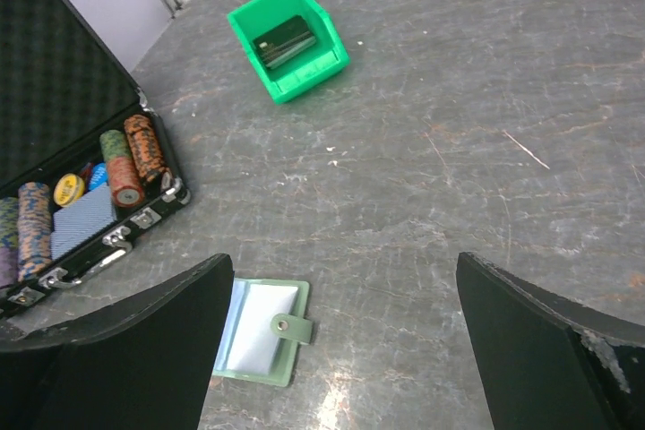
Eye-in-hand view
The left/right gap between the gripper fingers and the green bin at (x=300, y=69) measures 6 cm to the left.
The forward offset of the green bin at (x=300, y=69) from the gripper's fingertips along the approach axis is 41 cm.
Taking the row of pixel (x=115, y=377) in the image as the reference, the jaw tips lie above it.
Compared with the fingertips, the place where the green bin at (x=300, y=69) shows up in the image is higher.
